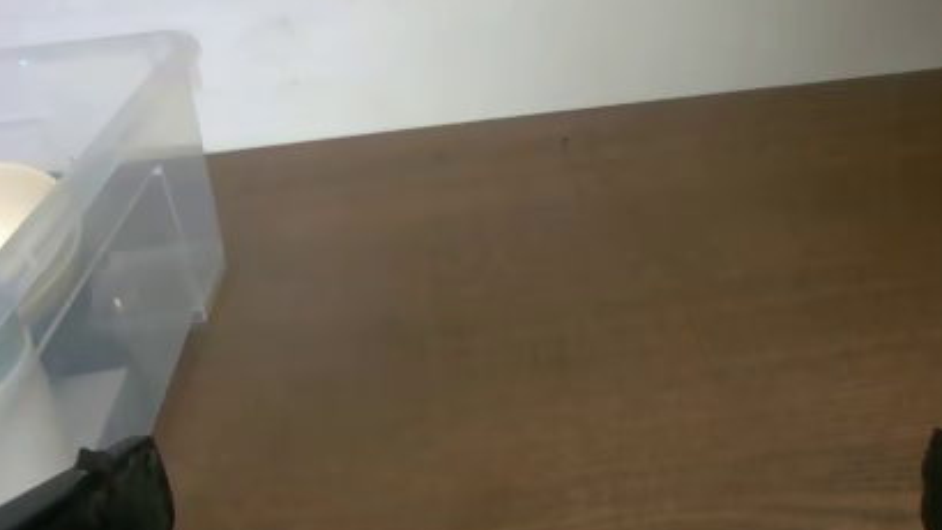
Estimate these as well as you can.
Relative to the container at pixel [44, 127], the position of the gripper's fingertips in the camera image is lower.
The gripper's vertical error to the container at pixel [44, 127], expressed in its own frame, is 65mm down.
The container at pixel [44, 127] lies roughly 432mm from the fingertips.
